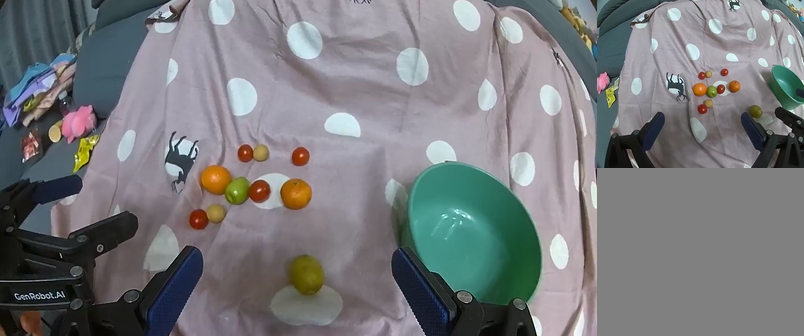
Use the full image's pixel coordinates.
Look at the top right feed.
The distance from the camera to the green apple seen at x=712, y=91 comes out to 28.6 cm.
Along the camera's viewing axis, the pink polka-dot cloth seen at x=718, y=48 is 40.1 cm out.
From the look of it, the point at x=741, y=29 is 34.9 cm from the camera.
